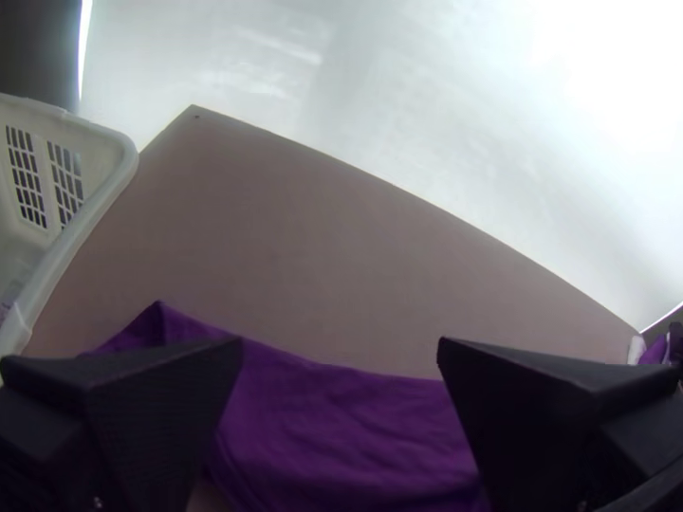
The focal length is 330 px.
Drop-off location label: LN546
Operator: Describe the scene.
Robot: A purple cloth lies on a plain, pinkish-brown surface, between two dark gripper fingers. A white plastic basket with slotted sides stands at the left. Beyond the surface is a bright, pale, shiny area.
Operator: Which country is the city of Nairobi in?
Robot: Kenya
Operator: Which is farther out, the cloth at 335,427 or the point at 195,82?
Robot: The point at 195,82
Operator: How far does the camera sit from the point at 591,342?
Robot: About 18.1 inches
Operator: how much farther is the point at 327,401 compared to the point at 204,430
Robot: About 5.8 inches
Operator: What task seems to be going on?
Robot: The robot seems to be handling laundry, perhaps folding or moving a piece of fabric.
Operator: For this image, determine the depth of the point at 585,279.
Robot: About 27.2 inches
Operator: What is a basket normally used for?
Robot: It is normally used for holding, storing or carrying things.
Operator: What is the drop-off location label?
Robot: LN546
